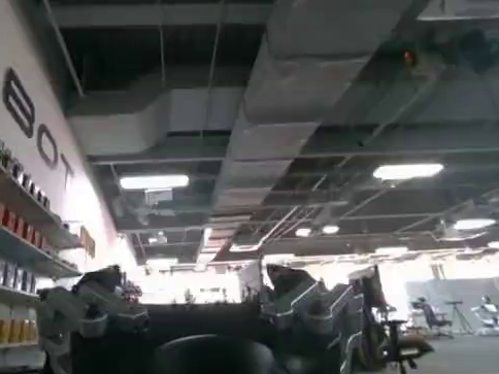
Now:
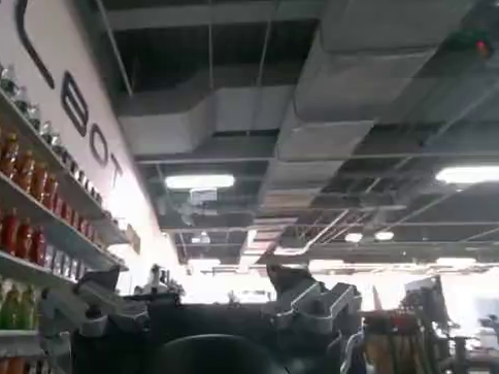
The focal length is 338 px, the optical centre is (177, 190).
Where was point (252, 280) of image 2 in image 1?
[208, 278]
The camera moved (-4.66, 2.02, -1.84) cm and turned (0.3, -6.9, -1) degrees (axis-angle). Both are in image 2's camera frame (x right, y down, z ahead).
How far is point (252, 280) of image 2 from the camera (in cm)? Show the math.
In image 1: (208, 278)
Lens distortion: small
With the camera's turn undone = (208, 278) rotated by (-0.3, 6.9, 1) degrees = (248, 282)
Shift in x = 248 − 252 = -4 px, too small to triangulate
Estimated depth ≈ 355.2 cm
